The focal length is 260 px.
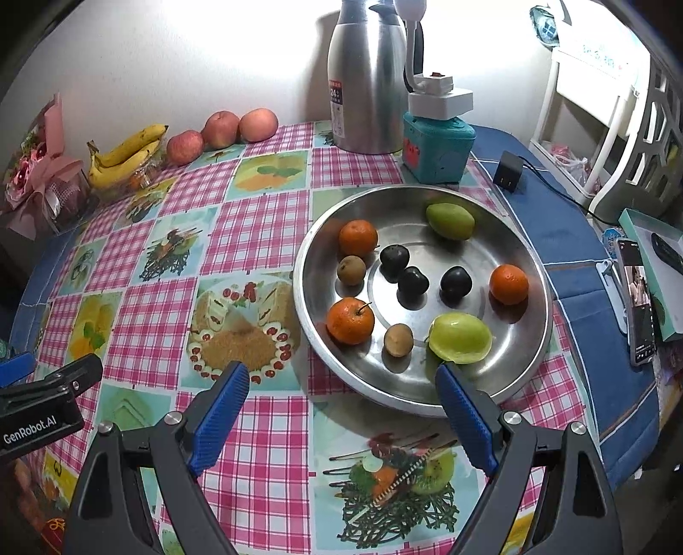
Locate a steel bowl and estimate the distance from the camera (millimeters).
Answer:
(384, 205), 269 millimeters

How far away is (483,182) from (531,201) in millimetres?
84

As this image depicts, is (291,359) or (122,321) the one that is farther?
(122,321)

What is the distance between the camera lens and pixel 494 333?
203 mm

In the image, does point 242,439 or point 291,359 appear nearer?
point 242,439

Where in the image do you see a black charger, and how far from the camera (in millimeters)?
(508, 171), 290 millimeters

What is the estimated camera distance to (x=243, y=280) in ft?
0.819

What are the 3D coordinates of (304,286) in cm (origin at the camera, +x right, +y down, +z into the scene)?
(-2.8, -0.6, 20.5)

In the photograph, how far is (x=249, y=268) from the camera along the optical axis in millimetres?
256

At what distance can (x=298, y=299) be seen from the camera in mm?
197

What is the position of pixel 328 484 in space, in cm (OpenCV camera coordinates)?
(-0.8, 12.9, 14.3)

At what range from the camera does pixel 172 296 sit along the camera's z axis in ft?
0.807

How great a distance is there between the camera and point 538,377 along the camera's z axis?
0.578 ft

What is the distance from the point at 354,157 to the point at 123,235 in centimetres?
39.6

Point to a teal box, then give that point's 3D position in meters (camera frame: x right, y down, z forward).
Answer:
(436, 150), at (0.115, -0.172, 0.265)

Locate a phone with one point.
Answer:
[638, 299]

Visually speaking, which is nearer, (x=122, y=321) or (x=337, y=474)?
(x=337, y=474)

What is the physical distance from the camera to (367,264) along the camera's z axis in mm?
251

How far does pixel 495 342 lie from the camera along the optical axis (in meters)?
0.198

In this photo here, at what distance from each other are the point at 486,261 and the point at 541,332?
10.0 centimetres

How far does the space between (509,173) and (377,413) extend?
35.8cm

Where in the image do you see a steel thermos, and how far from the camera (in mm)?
[367, 86], 273 mm
